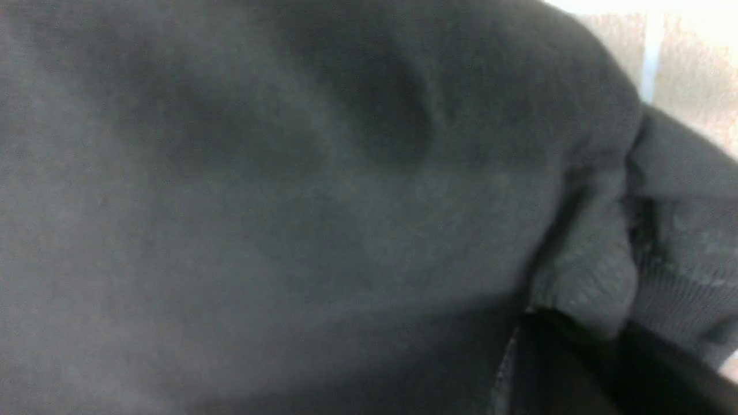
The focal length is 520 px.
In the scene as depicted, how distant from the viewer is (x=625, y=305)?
0.100m

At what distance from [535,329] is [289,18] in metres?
0.074

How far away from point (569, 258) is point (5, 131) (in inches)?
4.38

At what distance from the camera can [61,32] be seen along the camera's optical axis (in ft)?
0.306

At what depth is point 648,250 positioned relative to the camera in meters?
0.105

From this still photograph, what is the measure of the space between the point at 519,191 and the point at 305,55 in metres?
0.048

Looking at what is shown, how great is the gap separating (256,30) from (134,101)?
27 millimetres

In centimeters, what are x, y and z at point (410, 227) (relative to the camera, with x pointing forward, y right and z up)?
(10.4, 0.6, -0.2)

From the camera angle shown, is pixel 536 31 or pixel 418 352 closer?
pixel 536 31

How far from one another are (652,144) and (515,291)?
0.039 meters

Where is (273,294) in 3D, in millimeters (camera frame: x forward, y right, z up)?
(110, -22, -16)

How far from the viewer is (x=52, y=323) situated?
4.37 inches

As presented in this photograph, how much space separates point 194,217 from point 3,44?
0.045 m

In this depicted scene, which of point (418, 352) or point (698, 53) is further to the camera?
point (418, 352)

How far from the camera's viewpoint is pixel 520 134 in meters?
0.099

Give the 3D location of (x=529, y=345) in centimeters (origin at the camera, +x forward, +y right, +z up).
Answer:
(9.7, 2.8, -2.4)

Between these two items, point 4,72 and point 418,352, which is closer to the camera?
point 4,72

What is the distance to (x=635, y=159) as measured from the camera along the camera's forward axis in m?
0.101

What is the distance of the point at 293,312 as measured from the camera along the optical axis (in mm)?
112

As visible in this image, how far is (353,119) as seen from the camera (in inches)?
3.91

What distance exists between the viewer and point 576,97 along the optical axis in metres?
0.098
